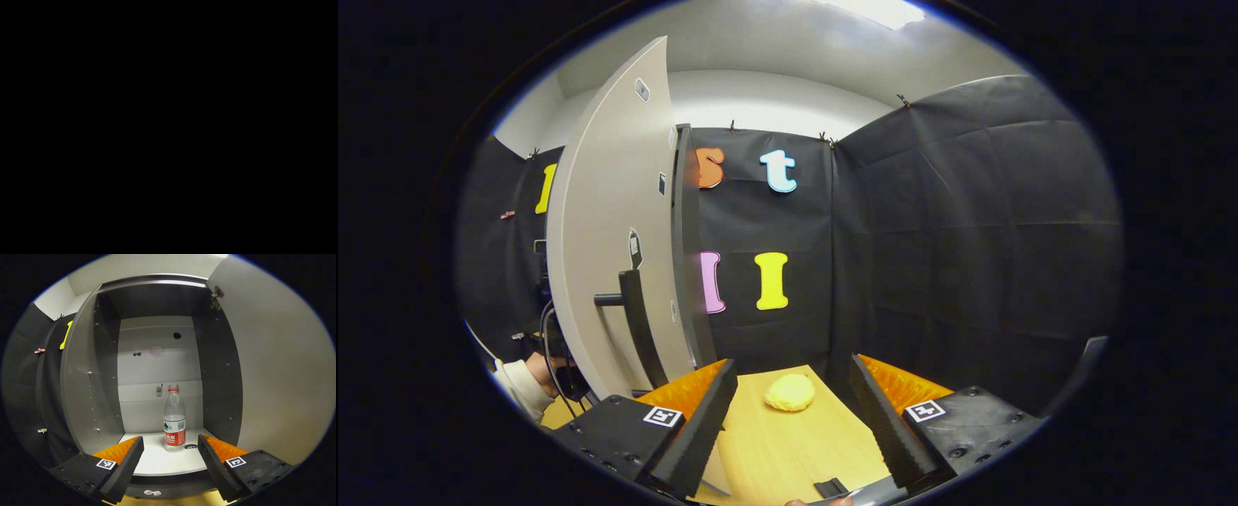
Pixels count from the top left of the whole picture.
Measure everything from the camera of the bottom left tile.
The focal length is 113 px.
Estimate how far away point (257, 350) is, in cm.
14.9
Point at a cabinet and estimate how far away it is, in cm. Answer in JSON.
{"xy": [91, 371], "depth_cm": 24.4}
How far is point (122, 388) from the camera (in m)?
0.441
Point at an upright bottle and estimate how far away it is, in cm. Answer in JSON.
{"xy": [174, 418], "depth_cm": 28.4}
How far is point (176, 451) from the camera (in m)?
0.288
